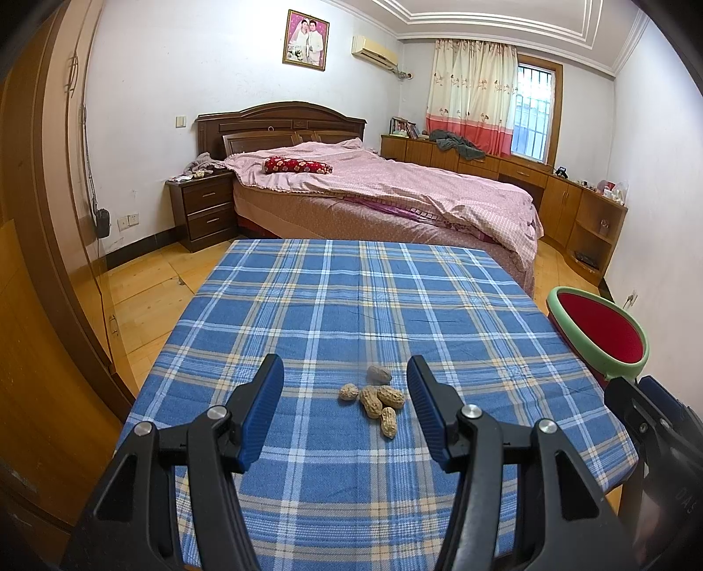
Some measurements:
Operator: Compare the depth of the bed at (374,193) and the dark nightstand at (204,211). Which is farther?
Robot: dark nightstand
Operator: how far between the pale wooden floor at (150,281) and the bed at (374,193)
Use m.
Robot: 1.42
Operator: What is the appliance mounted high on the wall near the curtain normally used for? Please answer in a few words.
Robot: Cooling or heating a room
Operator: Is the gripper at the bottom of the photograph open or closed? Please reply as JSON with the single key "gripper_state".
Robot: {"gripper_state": "open"}
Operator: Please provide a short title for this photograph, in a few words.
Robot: Peanuts on a Plaid Tablecloth in a Bedroom
